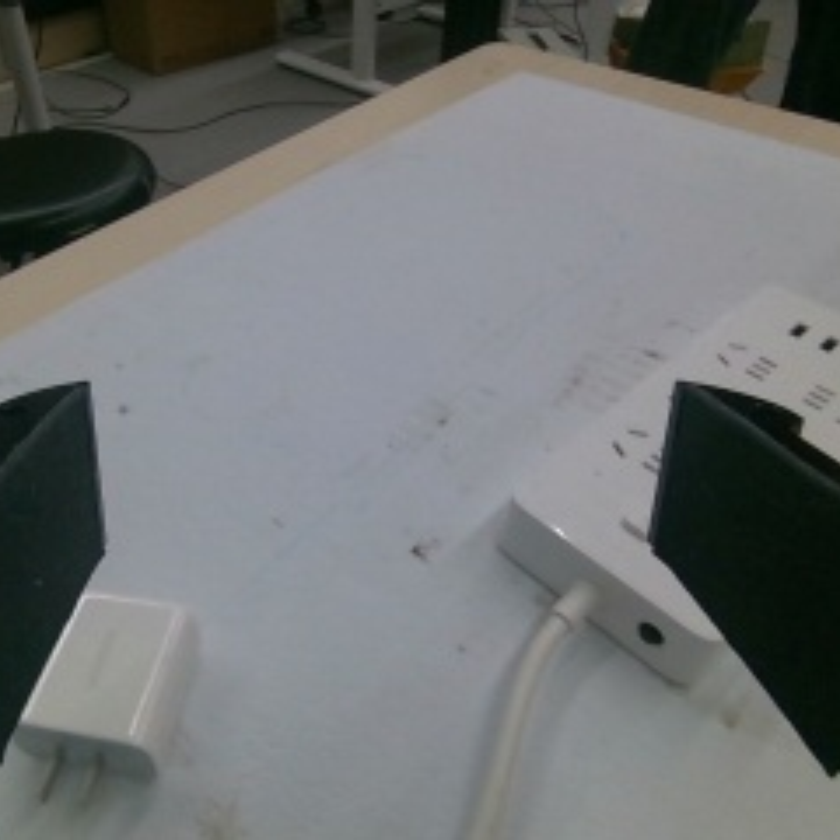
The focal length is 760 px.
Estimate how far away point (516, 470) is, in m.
0.332
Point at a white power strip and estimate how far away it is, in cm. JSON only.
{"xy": [789, 351], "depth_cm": 34.2}
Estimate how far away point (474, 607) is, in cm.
28.2
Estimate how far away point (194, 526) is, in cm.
31.1
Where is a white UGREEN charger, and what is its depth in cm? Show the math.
Position in the image: (103, 708)
Opposite edges: (85, 760), (139, 601)
Size in the image = √((139 - 85)² + (760 - 601)²) = 168 px
Real size ≈ 5.0 cm
Depth = focal length · real size / size in the image = 760 · 5.0 / 168 = 22.6 cm
